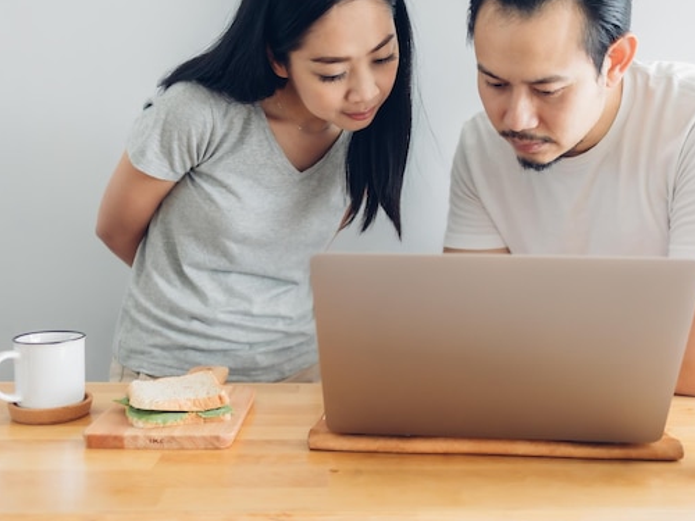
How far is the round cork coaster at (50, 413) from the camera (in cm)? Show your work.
Endpoints: (10, 417), (91, 405)
Physical size ≈ 10.0 cm
Apparent size = √((91 - 10)² + (417 - 405)²) = 82 px
Focal length ≈ 830 px
Distance = focal length × physical size / apparent size = 830 × 10.0 / 82 = 101.2 cm
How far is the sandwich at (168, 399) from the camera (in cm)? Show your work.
Endpoints: (123, 405), (228, 394)
Physical size ≈ 12.3 cm
Apparent size = √((228 - 123)² + (405 - 394)²) = 106 px
Distance = focal length × physical size / apparent size = 830 × 12.3 / 106 = 96.3 cm
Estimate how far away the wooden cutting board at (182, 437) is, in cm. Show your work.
Endpoints: (91, 422), (244, 422)
Physical size ≈ 16.8 cm
Apparent size = 244 - 91 = 153 px
Distance = focal length × physical size / apparent size = 830 × 16.8 / 153 = 91.1 cm
